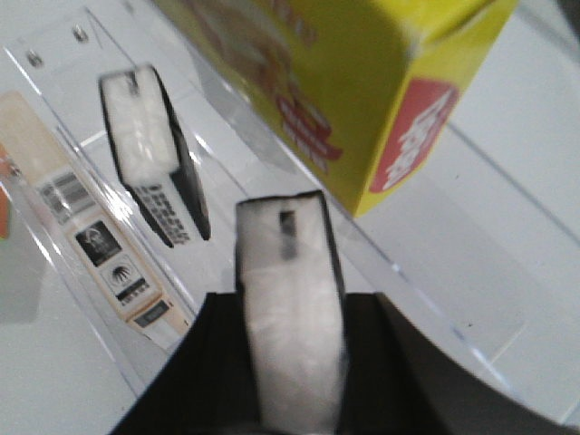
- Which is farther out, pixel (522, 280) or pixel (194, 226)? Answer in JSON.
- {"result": "pixel (522, 280)"}
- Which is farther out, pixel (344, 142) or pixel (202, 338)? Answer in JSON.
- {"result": "pixel (344, 142)"}
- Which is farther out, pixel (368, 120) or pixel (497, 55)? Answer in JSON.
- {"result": "pixel (497, 55)"}
